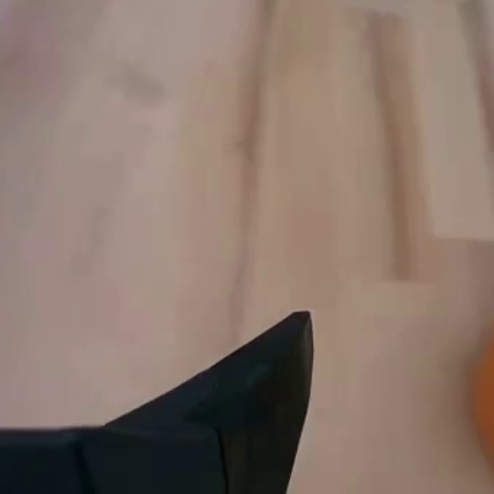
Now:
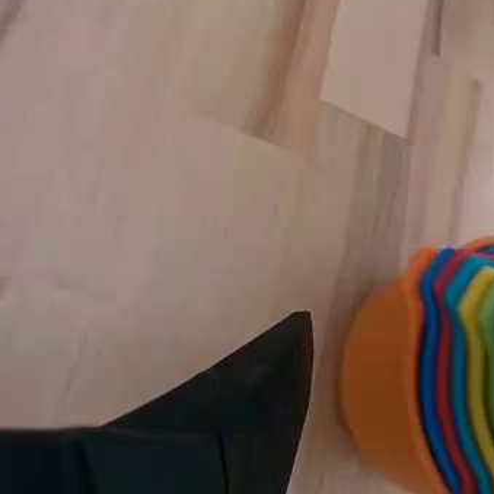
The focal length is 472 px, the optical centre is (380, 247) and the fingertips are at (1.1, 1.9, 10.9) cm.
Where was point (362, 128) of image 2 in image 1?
[467, 246]
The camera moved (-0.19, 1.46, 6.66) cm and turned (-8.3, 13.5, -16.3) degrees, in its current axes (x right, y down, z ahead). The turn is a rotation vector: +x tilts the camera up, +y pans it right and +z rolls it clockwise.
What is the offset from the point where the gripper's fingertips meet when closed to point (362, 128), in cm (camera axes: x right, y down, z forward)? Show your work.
Same point in image 1: (467, 246)
Lens distortion: small
Corrected for the turn = (467, 246) rotated by (8.3, -13.5, 16.3) degrees = (363, 187)
Disparity in y = 187 - 128 = 59 px
Pixels from centre = 187 - 247 = -60 px
Depth = (focal length · move down - pixels from centre · move ahead) / disparity = (472 · 1.46 - (-60) · 6.66) / 59 = (689.12 - (-399.6)) / 59 = 1088.72 / 59 = 18.5 cm
Right of the camera = (x - centre x) · depth / focal length = (362 - 380) · 18.5 / 472 = -0.7 cm
Down from the camera = (y - centre y) · depth / focal length = (128 - 247) · 18.5 / 472 = -4.7 cm
Offset = (right, down, depth) - fingertips = (-0.7, -4.7, 18.5) - (1.1, 1.9, 10.9) = (-1.8, -6.6, 7.6) cm
Would closing now pinch that exact spot? no
